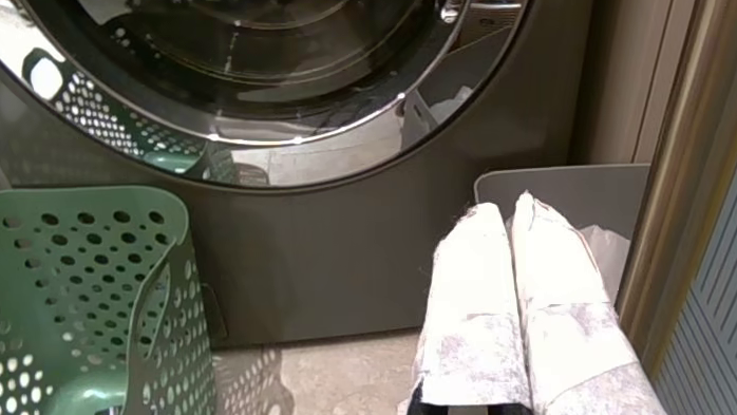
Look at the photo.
Along the viewing direction, how far away is the spot at <415, 36>?
[1] 1513 mm [2] 696 mm
Answer:
[2] 696 mm
The spot at <118, 132> from the spot at <343, 157>, distance?
[1] 230 mm [2] 336 mm [3] 491 mm [4] 717 mm
Answer:
[1] 230 mm
Find the real distance, not the image one, between the spot at <415, 36> and the spot at <340, 278>.
[1] 181 mm [2] 342 mm [3] 1213 mm [4] 644 mm
Answer:
[2] 342 mm
What's the depth to the spot at <436, 136>?
[1] 401 mm [2] 1462 mm [3] 766 mm [4] 210 mm
Answer:
[3] 766 mm
What's the depth to the spot at <343, 157>?
[1] 1272 mm [2] 277 mm [3] 765 mm [4] 460 mm
Answer:
[3] 765 mm
